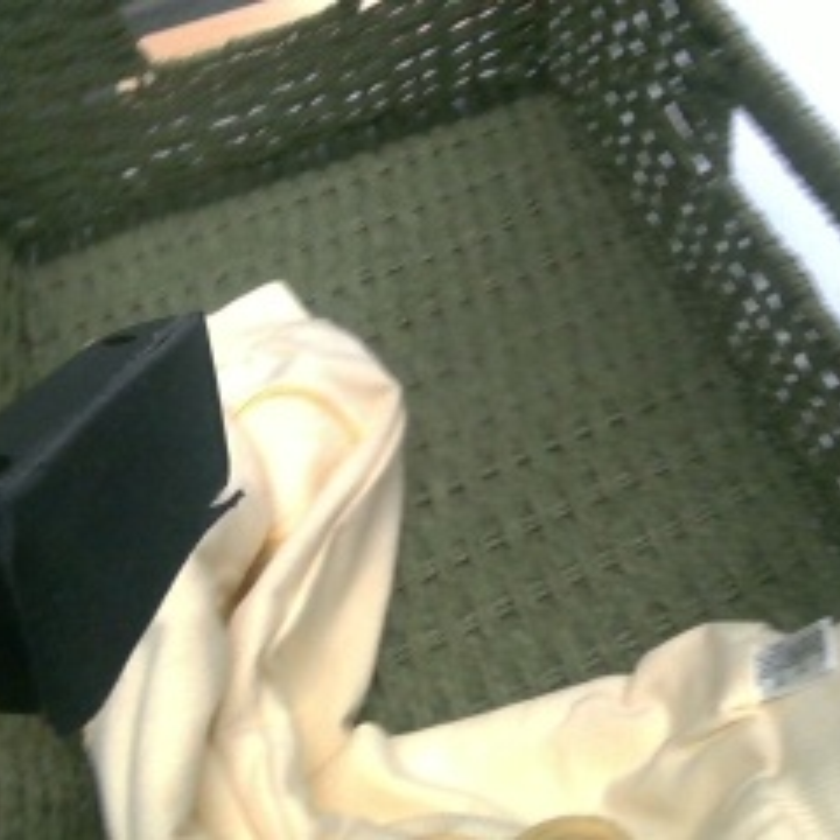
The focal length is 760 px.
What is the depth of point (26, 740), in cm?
20.0
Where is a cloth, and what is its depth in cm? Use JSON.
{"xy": [285, 596], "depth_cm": 20.6}
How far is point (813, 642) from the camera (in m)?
0.189
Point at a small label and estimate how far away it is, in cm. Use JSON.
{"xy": [796, 659], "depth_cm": 19.0}
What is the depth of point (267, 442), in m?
0.246
